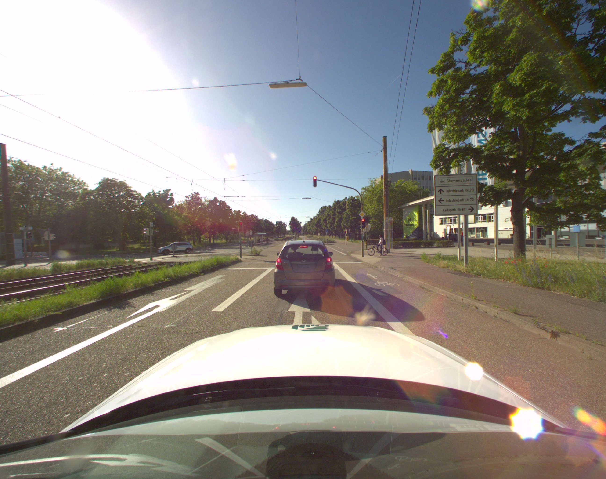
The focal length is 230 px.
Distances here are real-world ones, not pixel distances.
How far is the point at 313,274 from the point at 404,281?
4.02 metres

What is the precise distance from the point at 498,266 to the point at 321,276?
716 cm

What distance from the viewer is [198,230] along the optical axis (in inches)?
2186

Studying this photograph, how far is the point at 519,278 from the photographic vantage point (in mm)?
6978

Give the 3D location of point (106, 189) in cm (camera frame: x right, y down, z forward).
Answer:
(-3324, -795, 3761)

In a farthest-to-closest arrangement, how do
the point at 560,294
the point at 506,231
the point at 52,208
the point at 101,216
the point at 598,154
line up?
the point at 506,231 → the point at 52,208 → the point at 101,216 → the point at 598,154 → the point at 560,294

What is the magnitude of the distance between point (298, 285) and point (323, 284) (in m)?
0.65

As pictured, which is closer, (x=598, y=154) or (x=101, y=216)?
(x=598, y=154)

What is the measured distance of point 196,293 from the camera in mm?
6615

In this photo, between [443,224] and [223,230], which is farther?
[443,224]

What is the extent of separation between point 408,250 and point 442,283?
19438 millimetres

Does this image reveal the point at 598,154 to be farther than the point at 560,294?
Yes

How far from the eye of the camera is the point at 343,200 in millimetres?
67819

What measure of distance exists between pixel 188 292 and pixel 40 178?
190 ft

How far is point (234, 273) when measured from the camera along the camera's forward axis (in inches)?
404

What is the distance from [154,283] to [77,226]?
142ft

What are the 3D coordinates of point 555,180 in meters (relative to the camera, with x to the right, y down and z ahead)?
(11.21, -2.55, 10.23)

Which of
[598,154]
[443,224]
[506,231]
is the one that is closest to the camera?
[598,154]

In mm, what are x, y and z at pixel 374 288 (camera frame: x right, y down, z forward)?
(2061, 1523, 6906)

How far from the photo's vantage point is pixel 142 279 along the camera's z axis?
712 centimetres

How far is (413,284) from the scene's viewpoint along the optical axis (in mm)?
7518

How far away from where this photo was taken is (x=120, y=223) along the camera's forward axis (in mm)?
36184

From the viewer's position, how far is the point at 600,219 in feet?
29.4
